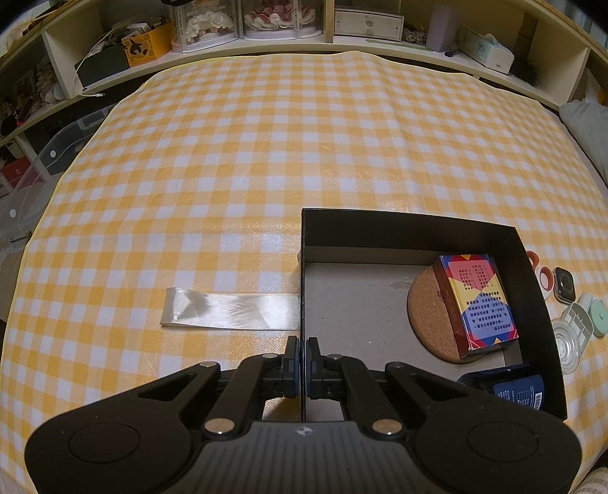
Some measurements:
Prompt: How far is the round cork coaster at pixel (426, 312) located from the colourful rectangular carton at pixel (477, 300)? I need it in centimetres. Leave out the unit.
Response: 4.8

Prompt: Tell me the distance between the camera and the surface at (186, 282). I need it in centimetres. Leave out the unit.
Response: 24.2

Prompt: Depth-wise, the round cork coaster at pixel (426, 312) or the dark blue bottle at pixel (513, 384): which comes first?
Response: dark blue bottle

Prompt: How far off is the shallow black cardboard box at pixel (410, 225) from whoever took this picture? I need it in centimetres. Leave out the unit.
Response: 21.3

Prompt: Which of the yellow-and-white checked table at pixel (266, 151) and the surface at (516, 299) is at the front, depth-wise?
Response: surface at (516, 299)

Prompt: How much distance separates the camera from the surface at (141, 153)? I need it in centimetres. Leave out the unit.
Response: 31.4

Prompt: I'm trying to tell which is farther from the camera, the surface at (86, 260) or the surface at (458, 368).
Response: surface at (86, 260)

